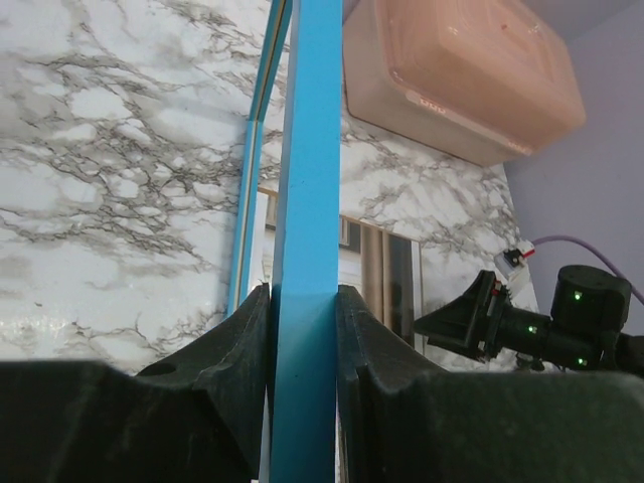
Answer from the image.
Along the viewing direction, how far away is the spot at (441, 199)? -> 74.4 cm
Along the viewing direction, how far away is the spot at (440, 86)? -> 57.8 cm
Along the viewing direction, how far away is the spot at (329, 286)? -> 12.7 cm
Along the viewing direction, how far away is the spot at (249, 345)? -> 9.0 cm
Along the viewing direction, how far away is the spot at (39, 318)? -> 34.4 cm
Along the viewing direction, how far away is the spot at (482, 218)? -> 81.3 cm
